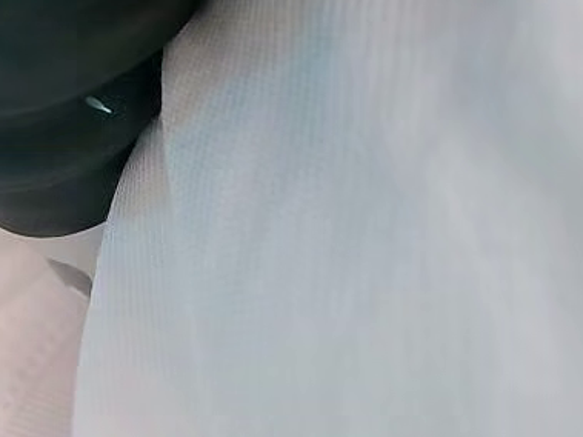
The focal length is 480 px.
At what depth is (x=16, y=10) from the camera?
0.062 metres

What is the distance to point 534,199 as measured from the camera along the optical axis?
0.071 metres

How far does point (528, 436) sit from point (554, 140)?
4.2 centimetres

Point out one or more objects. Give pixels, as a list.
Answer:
- cloth (476,211)

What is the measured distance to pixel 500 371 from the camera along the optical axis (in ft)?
0.243

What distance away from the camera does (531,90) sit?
70 mm

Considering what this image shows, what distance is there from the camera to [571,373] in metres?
0.071

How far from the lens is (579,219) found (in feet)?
0.228

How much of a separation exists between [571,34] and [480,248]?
3.1 centimetres

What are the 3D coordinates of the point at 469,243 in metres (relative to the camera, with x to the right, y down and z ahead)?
(0.026, 0.004, 0.074)

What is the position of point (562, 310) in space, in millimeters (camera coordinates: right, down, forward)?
(37, 13, 71)

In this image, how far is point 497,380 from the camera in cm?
7.4

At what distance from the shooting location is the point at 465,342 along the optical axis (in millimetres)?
76

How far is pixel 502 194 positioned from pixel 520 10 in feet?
0.083
